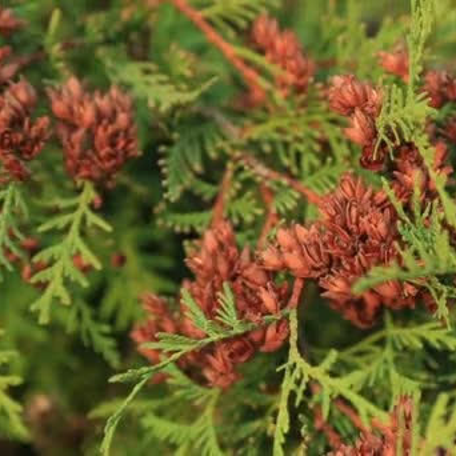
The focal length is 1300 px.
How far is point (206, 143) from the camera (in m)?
0.291
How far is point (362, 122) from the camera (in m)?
0.257
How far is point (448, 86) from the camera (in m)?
0.269
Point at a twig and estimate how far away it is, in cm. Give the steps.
Pixel: (259, 164)
Endpoints: (206, 112), (318, 203)
Apparent span = sqrt((318 - 206)^2 + (203 - 112)^2) = 144 px
True span ≈ 3.2 cm
Depth = focal length * true span / apparent span = 1300 * 3.2 / 144 = 28.9 cm
